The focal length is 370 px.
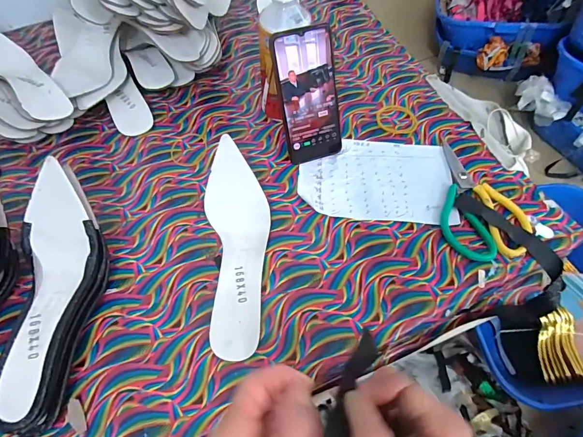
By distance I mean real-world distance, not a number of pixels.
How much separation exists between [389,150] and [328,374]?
0.32 m

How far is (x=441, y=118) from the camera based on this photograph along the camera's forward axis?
56.1cm

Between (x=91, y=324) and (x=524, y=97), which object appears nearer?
(x=91, y=324)

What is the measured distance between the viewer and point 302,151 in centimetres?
50.0

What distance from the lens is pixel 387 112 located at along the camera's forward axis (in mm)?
565

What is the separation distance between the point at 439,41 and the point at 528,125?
0.53m

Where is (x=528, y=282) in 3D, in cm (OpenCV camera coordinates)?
(33.0, 8.9, 50.9)

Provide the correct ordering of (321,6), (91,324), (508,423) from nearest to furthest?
(91,324) < (321,6) < (508,423)

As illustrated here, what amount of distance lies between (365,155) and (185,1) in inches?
12.62

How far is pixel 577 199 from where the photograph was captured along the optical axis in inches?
45.10

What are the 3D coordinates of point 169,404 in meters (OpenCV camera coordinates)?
(-0.119, 0.182, 0.358)

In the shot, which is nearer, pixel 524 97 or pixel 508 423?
pixel 508 423

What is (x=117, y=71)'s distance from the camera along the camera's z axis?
1.874 feet

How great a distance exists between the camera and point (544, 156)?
142.3cm

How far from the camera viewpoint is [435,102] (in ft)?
1.92

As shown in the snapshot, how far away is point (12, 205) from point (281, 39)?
40.5cm

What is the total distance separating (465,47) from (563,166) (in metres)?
0.63

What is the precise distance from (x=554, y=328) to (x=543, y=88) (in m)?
0.90

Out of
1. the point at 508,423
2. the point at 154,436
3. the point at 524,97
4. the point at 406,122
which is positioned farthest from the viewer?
the point at 524,97

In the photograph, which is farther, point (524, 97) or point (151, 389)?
point (524, 97)

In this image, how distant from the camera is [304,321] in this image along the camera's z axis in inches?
15.85

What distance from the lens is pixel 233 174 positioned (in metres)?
0.45

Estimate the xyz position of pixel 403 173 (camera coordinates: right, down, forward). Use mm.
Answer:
(155, -62, 506)
